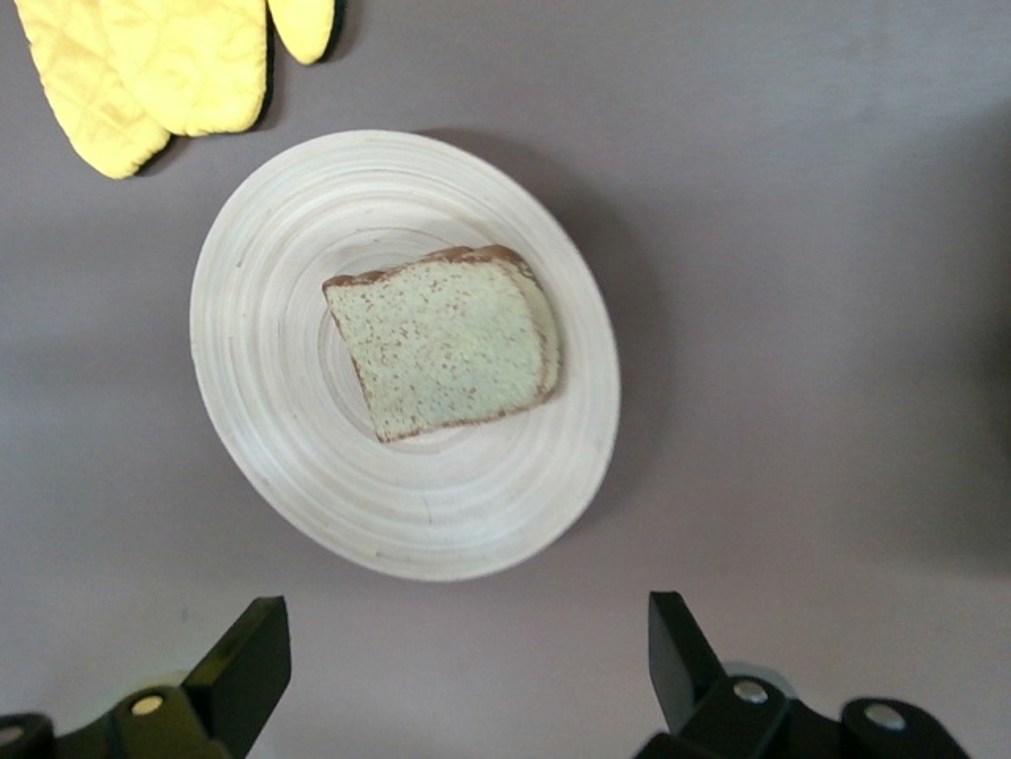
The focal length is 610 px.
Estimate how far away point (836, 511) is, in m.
0.376
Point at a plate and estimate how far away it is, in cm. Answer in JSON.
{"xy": [261, 380], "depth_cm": 44.0}
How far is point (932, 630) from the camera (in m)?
0.383
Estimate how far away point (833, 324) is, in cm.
34.2
